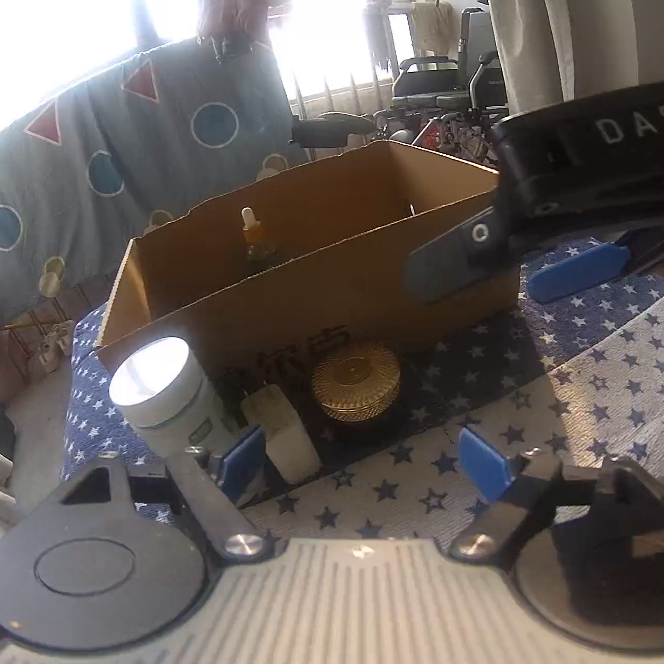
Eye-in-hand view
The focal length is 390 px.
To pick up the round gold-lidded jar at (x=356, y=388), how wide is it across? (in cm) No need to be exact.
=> The round gold-lidded jar at (x=356, y=388): about 6 cm.
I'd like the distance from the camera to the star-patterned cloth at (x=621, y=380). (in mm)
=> It's about 236 mm away.
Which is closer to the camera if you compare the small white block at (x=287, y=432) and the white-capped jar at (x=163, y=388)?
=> The white-capped jar is nearer.
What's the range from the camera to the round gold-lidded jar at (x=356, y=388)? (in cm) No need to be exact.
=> The camera is 24 cm from the round gold-lidded jar at (x=356, y=388).
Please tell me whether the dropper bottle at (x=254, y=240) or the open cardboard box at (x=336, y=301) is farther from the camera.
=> My answer is the dropper bottle.
